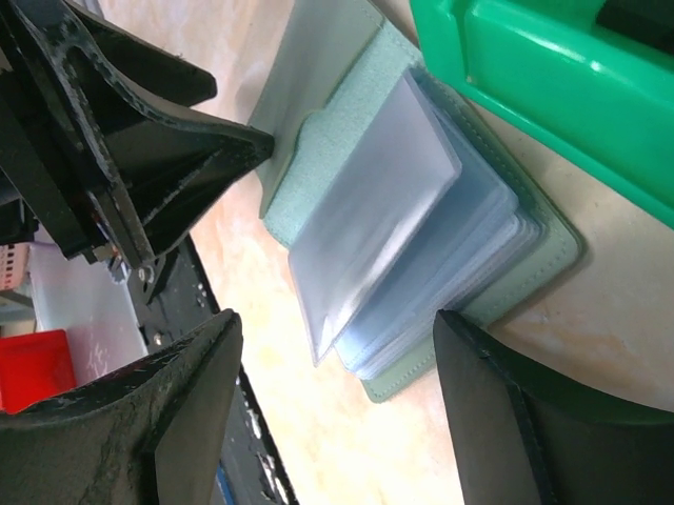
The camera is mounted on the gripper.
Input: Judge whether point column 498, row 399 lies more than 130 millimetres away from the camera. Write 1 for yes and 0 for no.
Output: 0
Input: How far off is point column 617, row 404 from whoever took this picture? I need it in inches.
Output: About 2.8 inches.
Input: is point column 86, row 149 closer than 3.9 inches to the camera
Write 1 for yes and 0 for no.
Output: 0
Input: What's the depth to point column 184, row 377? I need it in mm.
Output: About 96 millimetres.
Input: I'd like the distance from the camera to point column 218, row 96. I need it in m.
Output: About 0.267 metres.
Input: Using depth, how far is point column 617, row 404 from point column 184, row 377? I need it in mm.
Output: About 81 millimetres.
